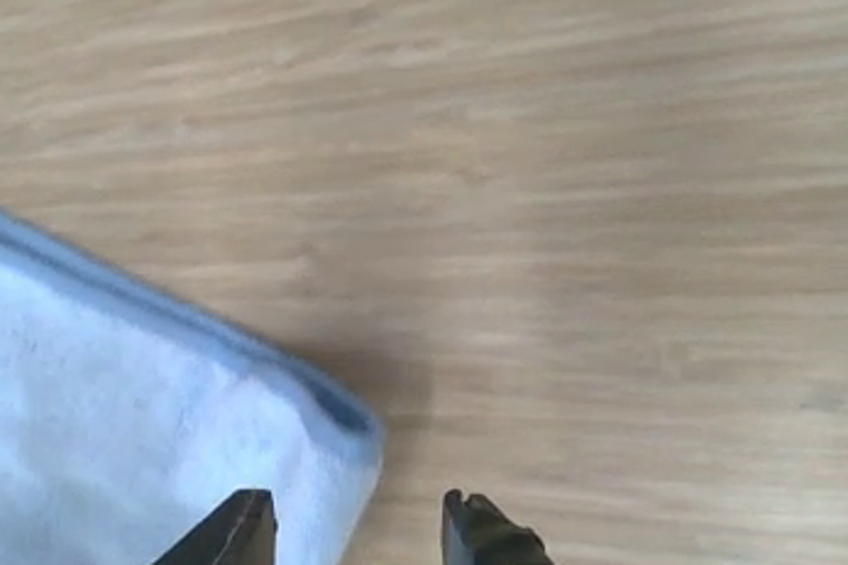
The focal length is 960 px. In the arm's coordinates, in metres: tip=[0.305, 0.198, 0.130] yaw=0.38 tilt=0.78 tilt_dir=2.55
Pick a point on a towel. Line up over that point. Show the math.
Towel: at (52, 426)
Going straight down, the gripper lands at: (583, 370)
Gap right in the image ≈ -0.182 m
Gap up in the image ≈ -0.038 m
Image right, in the arm's axes = (cos(yaw), sin(yaw)) = (cos(0.38), sin(0.38)) = (0.929, 0.371)
Image up, in the arm's axes = (-sin(yaw), cos(yaw)) = (-0.371, 0.929)
Move = gap right * image right + gap up * image up = -0.182 * (0.929, 0.371) + (-0.038) * (-0.371, 0.929) = (-0.155, -0.103) m
New position = tip + move = (0.305, 0.198) + (-0.155, -0.103) = (0.150, 0.095) m
Distance to move = sqrt((-0.155)^2 + (-0.103)^2) = 0.186 m
Lined up before moving (within 0.02 m)? 0.186 >= 0.02, so no
